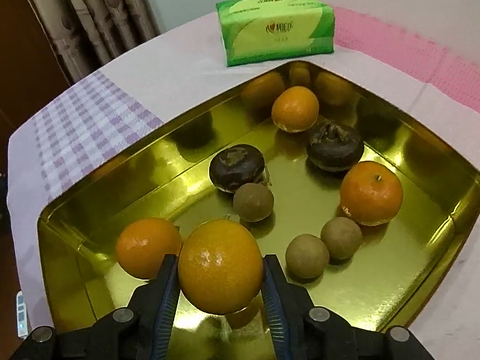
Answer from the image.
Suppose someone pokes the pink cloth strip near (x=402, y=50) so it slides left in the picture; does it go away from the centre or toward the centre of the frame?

toward the centre

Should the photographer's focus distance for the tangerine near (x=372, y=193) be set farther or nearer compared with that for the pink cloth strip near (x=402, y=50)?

nearer

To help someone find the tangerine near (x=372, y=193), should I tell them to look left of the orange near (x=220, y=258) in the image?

no

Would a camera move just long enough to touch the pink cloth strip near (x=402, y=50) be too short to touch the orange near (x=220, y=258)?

no

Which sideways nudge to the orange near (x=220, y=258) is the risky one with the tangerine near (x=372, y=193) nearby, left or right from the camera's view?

right

